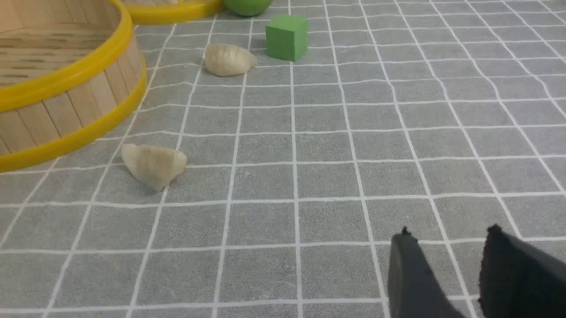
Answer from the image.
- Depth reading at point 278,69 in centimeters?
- About 42.6cm.
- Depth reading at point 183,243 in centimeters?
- About 26.2cm.
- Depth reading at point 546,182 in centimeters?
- About 29.5cm.
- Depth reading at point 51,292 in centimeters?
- About 23.7cm.
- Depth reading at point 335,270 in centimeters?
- About 24.4cm.
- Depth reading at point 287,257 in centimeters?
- About 25.2cm.
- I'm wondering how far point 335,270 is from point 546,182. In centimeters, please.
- About 17.6cm.
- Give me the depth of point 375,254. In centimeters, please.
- About 25.2cm.
